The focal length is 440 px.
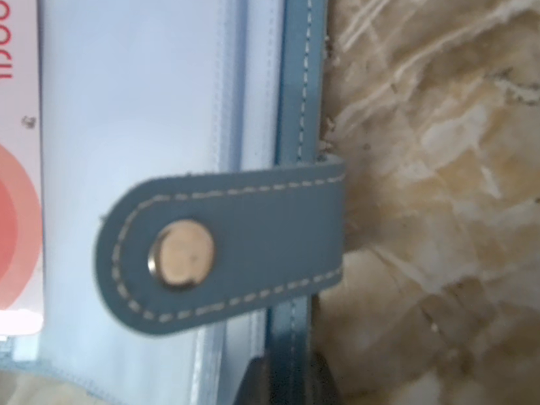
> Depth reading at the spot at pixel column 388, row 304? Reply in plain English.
Its depth is about 3.8 in.
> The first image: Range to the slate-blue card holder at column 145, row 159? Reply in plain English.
Around 3.8 in.
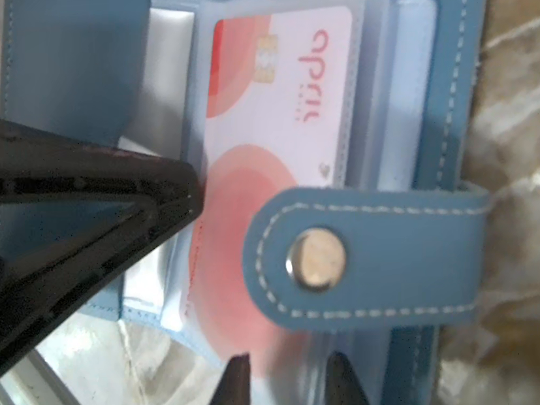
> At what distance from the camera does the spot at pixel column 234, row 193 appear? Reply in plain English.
The camera is 4.7 in from the spot at pixel column 234, row 193.
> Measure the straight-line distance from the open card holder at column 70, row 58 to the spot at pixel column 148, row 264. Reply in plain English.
Straight line: 2.7 in.
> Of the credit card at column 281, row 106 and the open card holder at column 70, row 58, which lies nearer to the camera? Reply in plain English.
The credit card is in front.
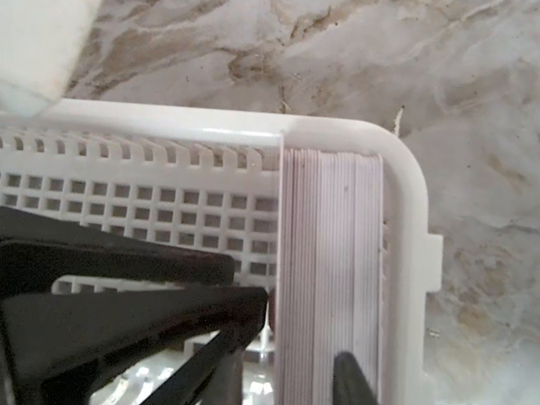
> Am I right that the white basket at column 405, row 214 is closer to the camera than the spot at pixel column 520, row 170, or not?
Yes
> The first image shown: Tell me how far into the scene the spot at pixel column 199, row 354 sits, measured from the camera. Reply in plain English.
I'd estimate 3.8 in.
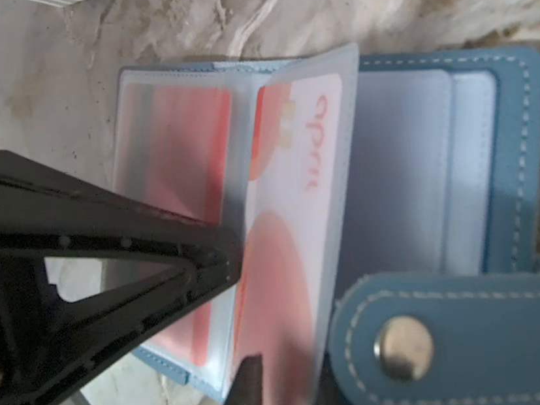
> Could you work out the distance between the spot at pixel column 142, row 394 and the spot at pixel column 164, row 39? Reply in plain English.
Around 5.2 in, point to point.
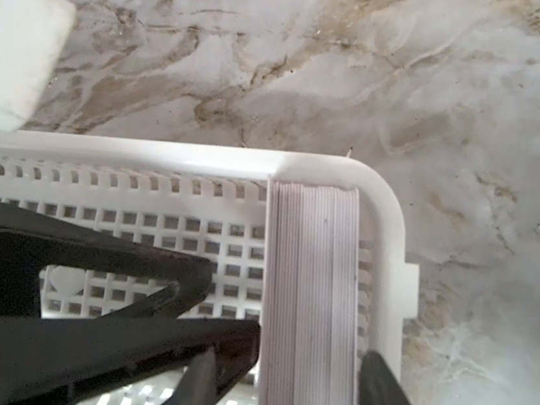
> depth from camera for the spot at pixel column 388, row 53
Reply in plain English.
Depth: 6.8 in.
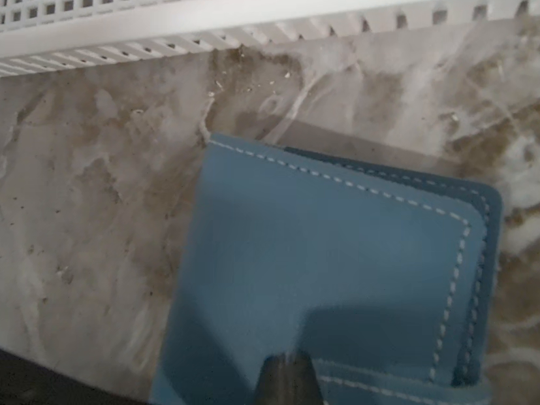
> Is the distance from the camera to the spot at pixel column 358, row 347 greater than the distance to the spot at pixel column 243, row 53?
No
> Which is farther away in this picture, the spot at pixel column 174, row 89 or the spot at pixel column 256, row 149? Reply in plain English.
The spot at pixel column 174, row 89 is the farther one.
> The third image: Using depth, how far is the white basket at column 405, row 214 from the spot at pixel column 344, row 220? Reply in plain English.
Roughly 0.6 in in a straight line.
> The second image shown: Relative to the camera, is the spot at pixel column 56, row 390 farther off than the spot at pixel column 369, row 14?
Yes
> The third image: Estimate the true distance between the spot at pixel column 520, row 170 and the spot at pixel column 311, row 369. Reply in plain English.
That's roughly 4.0 in.
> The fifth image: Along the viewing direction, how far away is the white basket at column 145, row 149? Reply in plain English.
The white basket at column 145, row 149 sits about 5.8 in away.
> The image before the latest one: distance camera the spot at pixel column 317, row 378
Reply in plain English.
Depth: 4.8 in.
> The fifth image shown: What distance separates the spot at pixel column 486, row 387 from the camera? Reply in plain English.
Roughly 6.5 in.
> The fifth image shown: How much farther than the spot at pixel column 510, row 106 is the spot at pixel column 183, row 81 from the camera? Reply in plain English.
I'd say 1.2 in.
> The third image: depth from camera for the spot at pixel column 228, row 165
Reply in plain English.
Maybe 6.7 in.
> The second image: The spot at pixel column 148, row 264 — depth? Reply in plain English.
I'd estimate 5.8 in.
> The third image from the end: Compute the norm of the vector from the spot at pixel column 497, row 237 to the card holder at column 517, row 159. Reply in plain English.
The distance is about 0.6 in.
